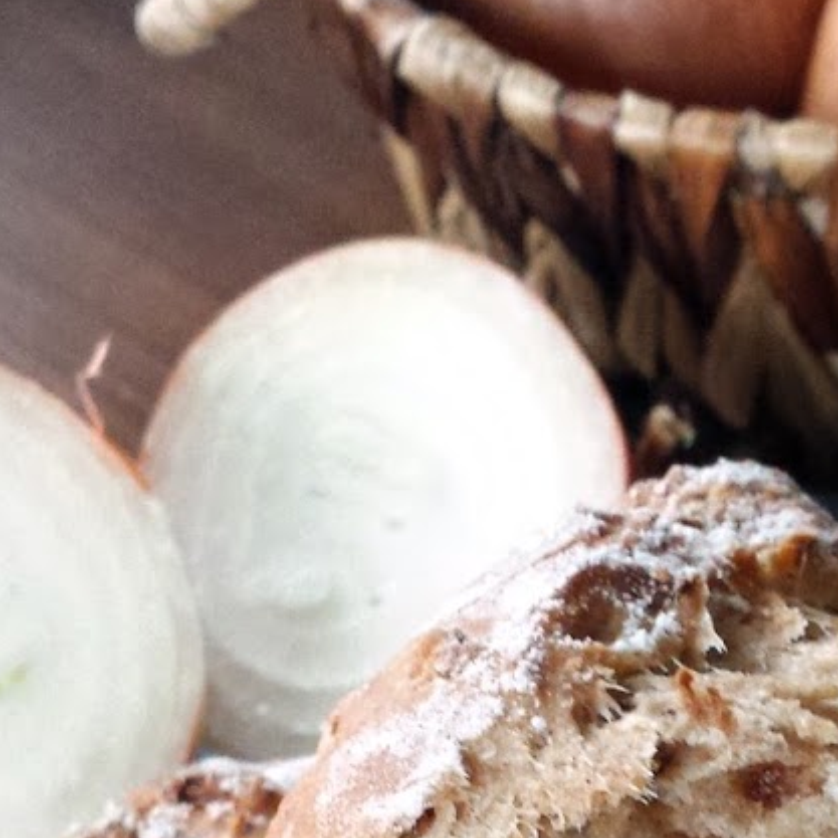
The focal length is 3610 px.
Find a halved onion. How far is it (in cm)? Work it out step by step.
Location: (364, 467)
Opposite edges: (212, 736), (513, 280)
Size in the image = √((513 − 212)² + (736 − 280)²) = 546 px
Physical size ≈ 7.0 cm
Distance = focal length × physical size / size in the image = 3610 × 7.0 / 546 = 46.3 cm
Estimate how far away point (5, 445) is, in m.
0.43
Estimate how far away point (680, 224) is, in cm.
45.1
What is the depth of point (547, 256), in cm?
46.9
